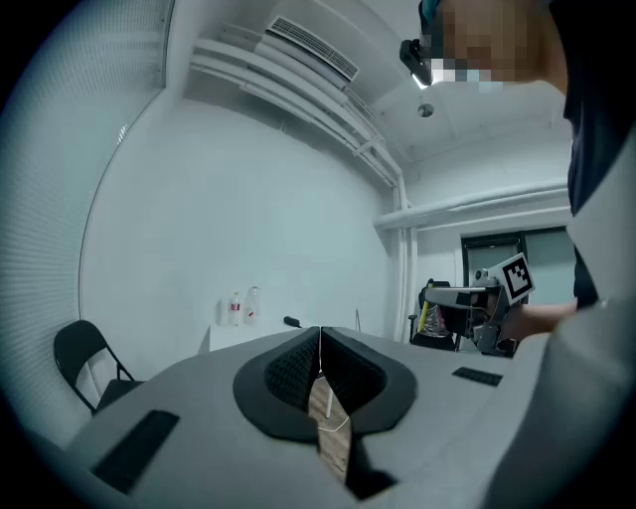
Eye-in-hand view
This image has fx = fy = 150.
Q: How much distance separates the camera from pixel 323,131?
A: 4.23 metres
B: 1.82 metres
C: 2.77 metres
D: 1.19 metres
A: B: 1.82 metres
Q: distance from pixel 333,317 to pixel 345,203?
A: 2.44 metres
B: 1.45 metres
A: B: 1.45 metres
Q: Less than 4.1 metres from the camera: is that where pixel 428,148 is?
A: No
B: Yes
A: B: Yes
